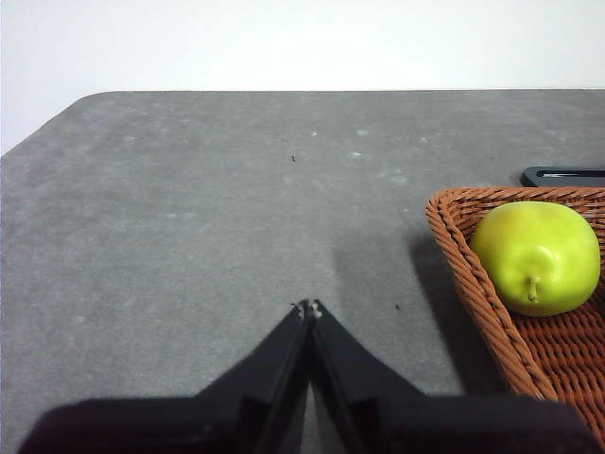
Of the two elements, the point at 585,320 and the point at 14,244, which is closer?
the point at 585,320

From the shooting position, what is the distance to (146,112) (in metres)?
0.639

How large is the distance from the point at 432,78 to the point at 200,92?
395 millimetres

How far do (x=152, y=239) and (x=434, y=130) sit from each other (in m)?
0.400

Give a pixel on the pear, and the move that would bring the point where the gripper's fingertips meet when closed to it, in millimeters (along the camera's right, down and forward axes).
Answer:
[536,254], offset (124, -12, 103)

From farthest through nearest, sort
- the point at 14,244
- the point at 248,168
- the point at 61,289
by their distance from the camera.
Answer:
the point at 248,168, the point at 14,244, the point at 61,289

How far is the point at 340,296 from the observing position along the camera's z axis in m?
0.311

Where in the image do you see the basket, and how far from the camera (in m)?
(472, 285), 0.227 m

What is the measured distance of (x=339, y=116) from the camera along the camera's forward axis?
24.80 inches

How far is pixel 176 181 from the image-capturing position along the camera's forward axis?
0.458 metres

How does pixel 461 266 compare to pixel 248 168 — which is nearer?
pixel 461 266

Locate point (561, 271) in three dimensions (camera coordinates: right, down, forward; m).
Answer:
(0.136, 0.024, 0.232)

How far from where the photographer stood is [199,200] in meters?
0.425

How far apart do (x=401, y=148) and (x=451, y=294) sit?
0.269 metres

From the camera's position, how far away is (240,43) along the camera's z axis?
69.0 cm

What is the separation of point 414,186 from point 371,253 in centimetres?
13.2

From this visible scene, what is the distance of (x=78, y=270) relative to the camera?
13.13 inches

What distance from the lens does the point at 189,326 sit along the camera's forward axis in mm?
286

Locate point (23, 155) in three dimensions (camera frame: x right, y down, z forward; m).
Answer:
(-0.338, -0.085, 0.509)
